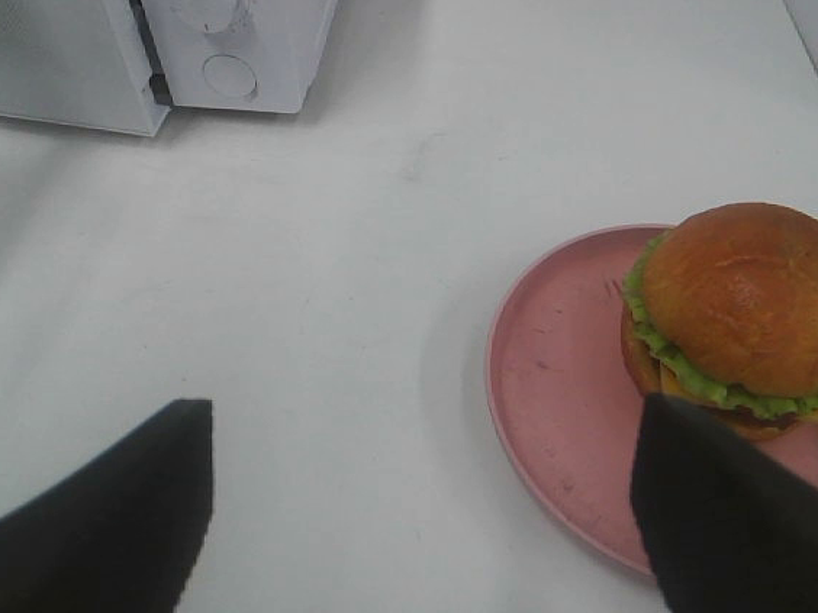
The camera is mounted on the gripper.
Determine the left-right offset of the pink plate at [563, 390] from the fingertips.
From here, 3.1in to the right.
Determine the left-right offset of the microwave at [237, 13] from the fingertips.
From here, 4.3in to the left.
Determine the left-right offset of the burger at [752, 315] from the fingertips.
From here, 5.4in to the right.
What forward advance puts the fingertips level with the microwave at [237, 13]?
15.1in along the approach axis.
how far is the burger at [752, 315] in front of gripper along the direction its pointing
Around 6.6in to go.
